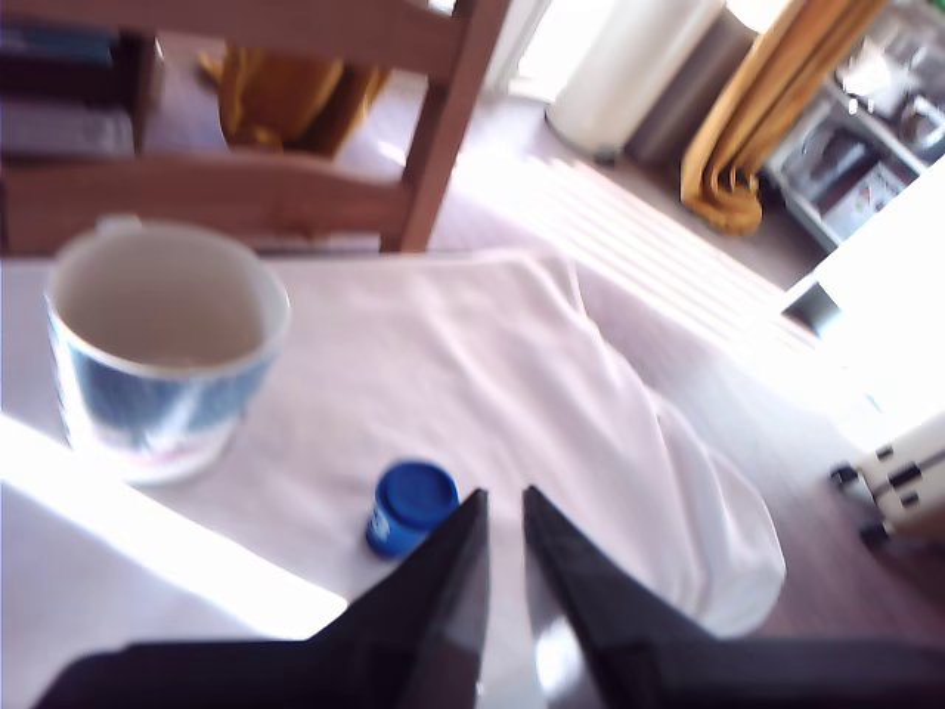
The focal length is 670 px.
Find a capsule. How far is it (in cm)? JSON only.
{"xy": [409, 507], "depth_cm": 28.2}
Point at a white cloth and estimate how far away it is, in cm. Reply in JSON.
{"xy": [488, 383], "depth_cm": 40.9}
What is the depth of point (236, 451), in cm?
30.2
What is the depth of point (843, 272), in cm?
239.6
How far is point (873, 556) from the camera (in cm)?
154.5
